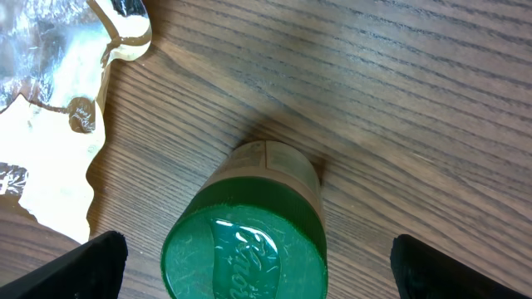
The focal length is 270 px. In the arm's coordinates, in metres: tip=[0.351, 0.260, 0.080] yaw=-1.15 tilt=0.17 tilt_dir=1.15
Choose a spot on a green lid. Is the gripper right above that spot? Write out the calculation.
Green lid: at (244, 248)
Spot straight below the gripper: (263, 245)
Offset right in the picture ≈ -0.007 m
Offset up in the picture ≈ -0.003 m
Picture right, in the arm's axes = (cos(yaw), sin(yaw)) = (cos(-1.15), sin(-1.15)) = (0.408, -0.913)
Picture up, in the arm's axes = (-sin(yaw), cos(yaw)) = (0.913, 0.408)
Move = offset right × picture right + offset up × picture up = -0.007 × (0.408, -0.913) + (-0.003) × (0.913, 0.408) = (-0.006, 0.005) m
Goal = tip + move = (0.351, 0.260) + (-0.006, 0.005) = (0.345, 0.265) m
Distance to move = √((-0.006)² + 0.005²) = 0.008 m
Lined up (within 0.02 m)? 0.008 < 0.02, so yes
